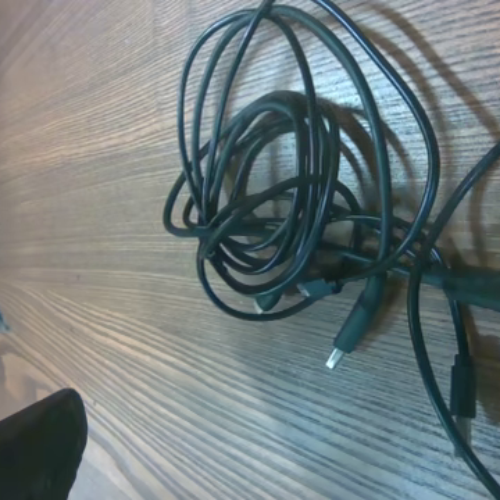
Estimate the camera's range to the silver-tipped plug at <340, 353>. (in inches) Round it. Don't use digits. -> seven inches
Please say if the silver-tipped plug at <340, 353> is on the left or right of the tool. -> right
